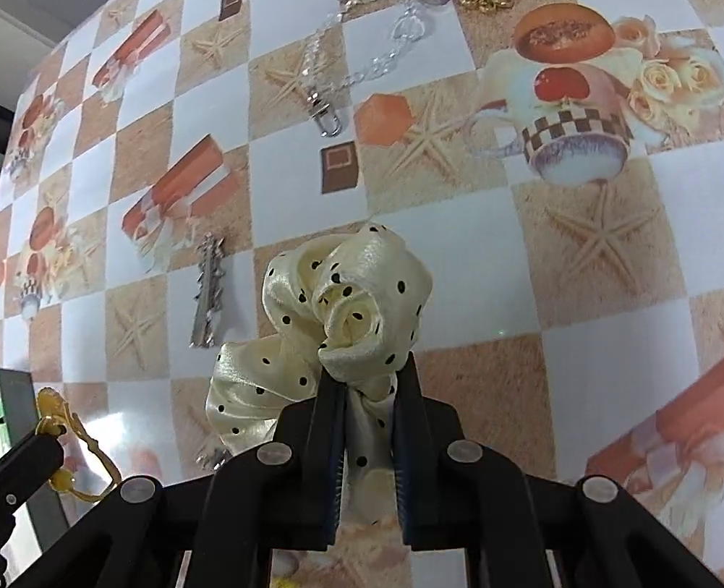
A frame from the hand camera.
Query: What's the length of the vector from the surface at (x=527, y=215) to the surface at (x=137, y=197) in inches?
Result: 10
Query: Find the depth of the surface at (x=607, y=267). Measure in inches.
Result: 6
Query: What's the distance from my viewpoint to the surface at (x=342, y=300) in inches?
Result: 4
